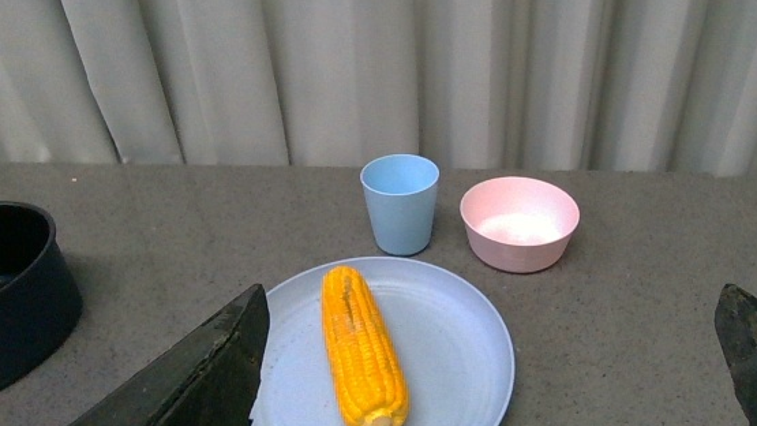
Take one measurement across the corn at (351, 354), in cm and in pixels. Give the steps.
True size ≈ 4.6 cm
Edges: (329, 359), (392, 346)
Apparent size = √((392 - 329)² + (359 - 346)²) = 64 px
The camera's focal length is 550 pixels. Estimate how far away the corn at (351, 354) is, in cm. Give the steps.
Distance from the camera = focal length · true size / apparent size = 550 · 4.6 / 64 = 39.5 cm
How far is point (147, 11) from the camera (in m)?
0.637
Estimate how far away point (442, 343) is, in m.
0.451
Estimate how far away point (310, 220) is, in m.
0.615
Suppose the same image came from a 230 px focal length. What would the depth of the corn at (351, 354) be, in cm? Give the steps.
Distance from the camera = focal length · true size / apparent size = 230 · 4.6 / 64 = 16.5 cm
